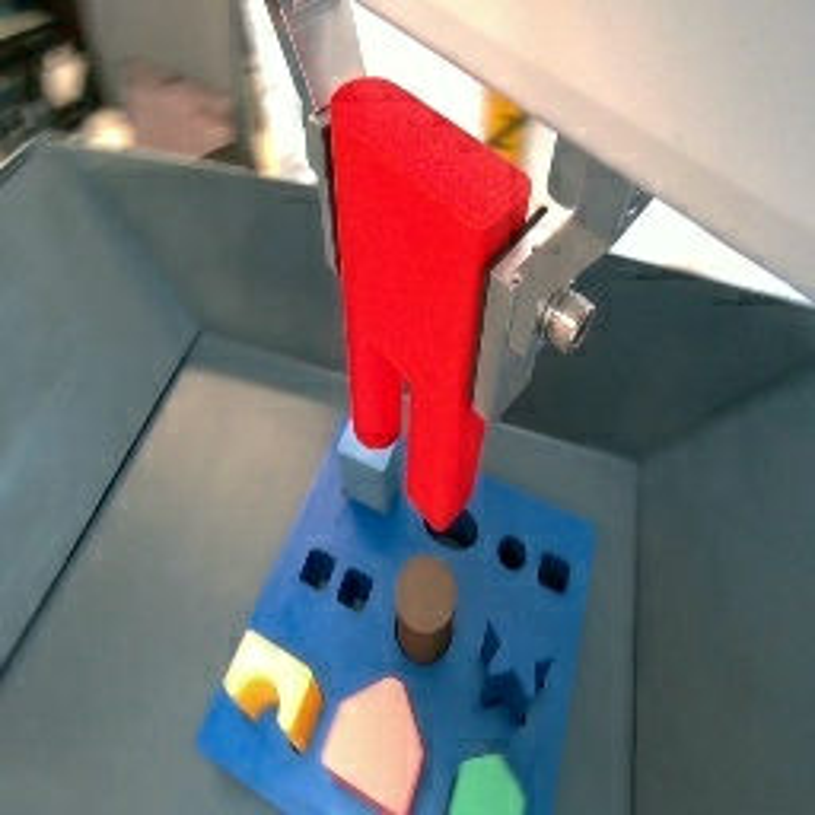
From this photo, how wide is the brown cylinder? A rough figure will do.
4 cm
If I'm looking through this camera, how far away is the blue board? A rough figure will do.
38 cm
